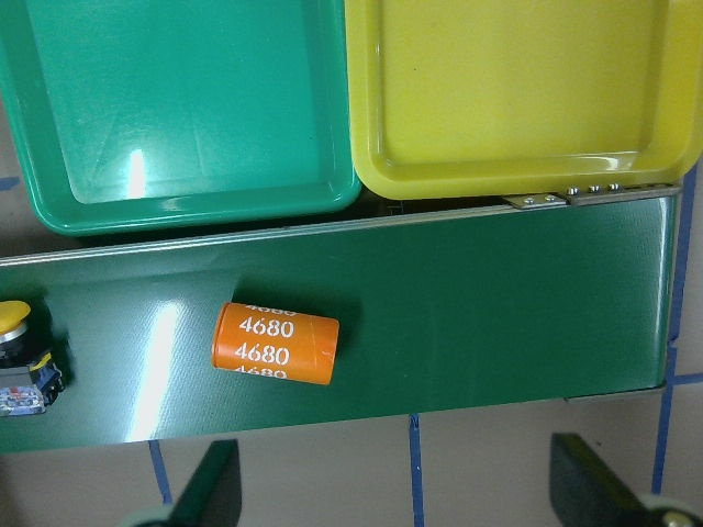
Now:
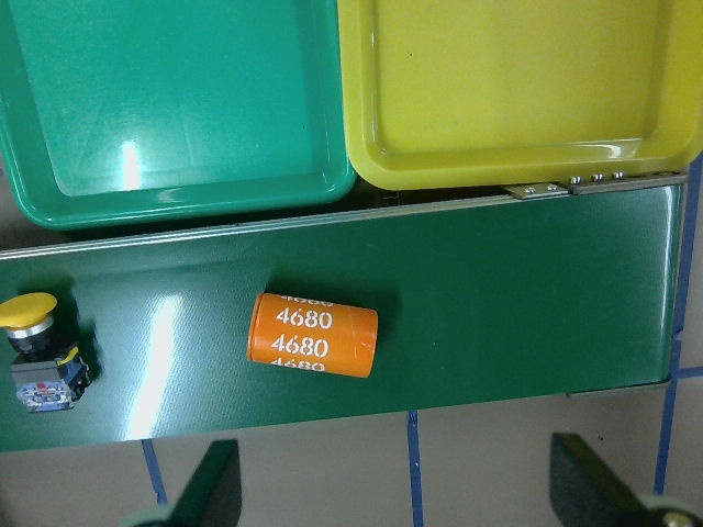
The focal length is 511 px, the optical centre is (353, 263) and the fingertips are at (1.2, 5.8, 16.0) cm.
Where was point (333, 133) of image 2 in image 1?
[339, 143]
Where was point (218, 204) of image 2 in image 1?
[222, 213]
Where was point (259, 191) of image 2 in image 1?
[266, 200]
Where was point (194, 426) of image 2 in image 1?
[184, 429]
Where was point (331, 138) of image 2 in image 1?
[337, 149]
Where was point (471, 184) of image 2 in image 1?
[473, 195]
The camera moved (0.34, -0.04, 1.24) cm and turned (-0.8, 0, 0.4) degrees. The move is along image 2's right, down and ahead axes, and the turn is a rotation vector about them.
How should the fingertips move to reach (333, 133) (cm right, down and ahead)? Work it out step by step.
Match in image 1: (339, 143)
Lens distortion: small
With the camera's turn undone = (339, 143) rotated by (0.8, 0, -0.4) degrees = (338, 136)
Parallax in x = 338 - 333 = 5 px, too small to triangulate
Depth ≈ 37.5 cm
Right of the camera = (x - centre x) · depth / focal length = (333 - 353) · 37.5 / 511 = -1.5 cm
Down from the camera = (y - centre y) · depth / focal length = (133 - 263) · 37.5 / 511 = -9.5 cm
Offset = (right, down, depth) - fingertips = (-1.5, -9.5, 37.5) - (1.2, 5.8, 16.0) = (-2.7, -15.3, 21.5) cm
Between the fingers? no
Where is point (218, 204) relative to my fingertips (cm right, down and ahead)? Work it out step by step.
Match in image 1: (222, 213)
Lens distortion: small
With the camera's turn undone = (222, 213) rotated by (0.8, 0, -0.4) degrees = (221, 207)
Parallax in x = 221 - 218 = 3 px, too small to triangulate
Depth ≈ 37.6 cm
Right of the camera = (x - centre x) · depth / focal length = (218 - 353) · 37.6 / 511 = -9.9 cm
Down from the camera = (y - centre y) · depth / focal length = (204 - 263) · 37.6 / 511 = -4.3 cm
Offset = (right, down, depth) - fingertips = (-9.9, -4.3, 37.6) - (1.2, 5.8, 16.0) = (-11.1, -10.1, 21.6) cm
Between the fingers? no
